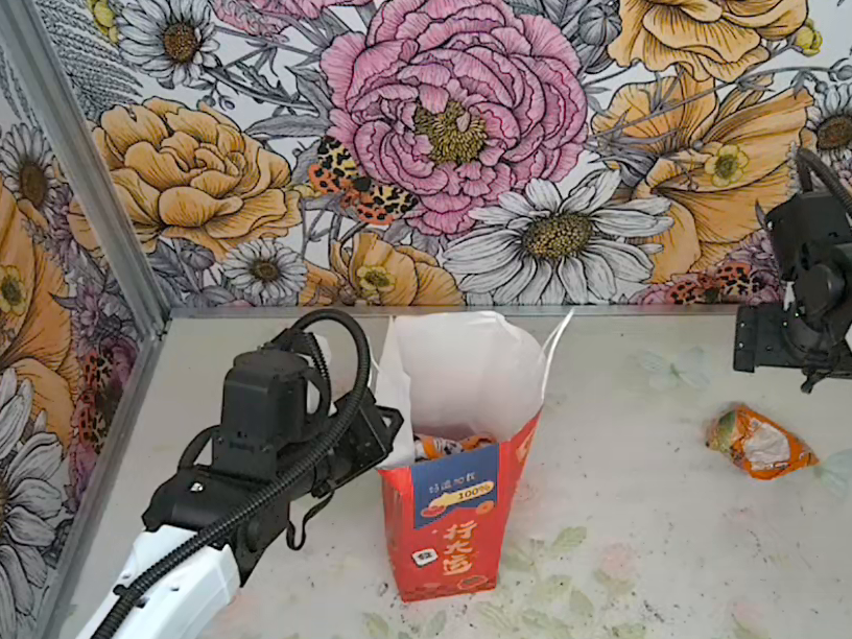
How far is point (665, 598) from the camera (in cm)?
94.0
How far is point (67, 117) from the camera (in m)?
0.986
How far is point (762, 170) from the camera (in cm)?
108.7
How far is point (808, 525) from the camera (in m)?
1.023
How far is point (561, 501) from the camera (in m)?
1.030
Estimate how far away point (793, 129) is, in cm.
104.5
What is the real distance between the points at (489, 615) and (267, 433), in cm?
43.3
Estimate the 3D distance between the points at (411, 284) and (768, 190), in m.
0.543
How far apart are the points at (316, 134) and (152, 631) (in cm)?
74.1
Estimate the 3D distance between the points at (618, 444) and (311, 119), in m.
0.591
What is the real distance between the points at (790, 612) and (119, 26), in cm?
104.7
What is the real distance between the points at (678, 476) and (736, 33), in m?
0.551
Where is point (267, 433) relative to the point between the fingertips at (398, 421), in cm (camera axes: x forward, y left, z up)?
-20.5, 7.1, 0.0
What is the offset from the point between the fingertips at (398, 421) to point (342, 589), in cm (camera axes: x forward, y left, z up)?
14.7, 8.5, -20.7
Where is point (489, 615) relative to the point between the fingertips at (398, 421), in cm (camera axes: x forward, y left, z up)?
12.4, -8.9, -23.2
